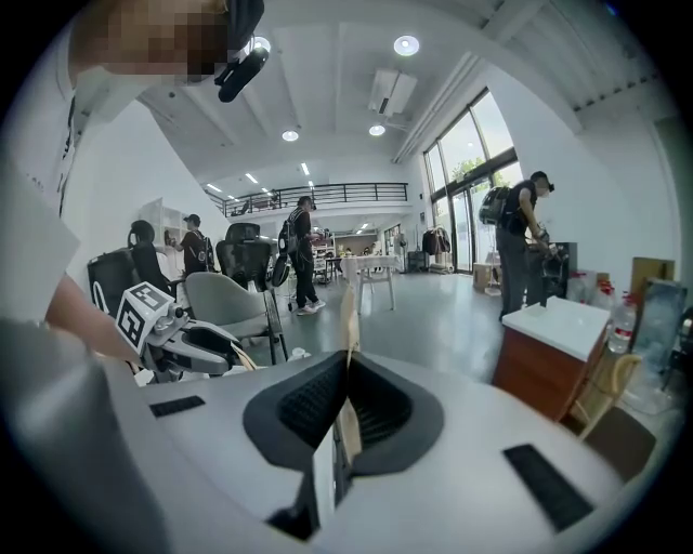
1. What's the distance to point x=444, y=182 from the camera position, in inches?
159.3 inches
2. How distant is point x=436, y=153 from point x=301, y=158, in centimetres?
475.2 centimetres
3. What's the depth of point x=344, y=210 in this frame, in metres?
5.738 metres
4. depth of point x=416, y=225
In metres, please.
5.505 metres
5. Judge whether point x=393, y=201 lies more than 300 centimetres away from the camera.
Yes
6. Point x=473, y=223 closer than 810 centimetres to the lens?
Yes
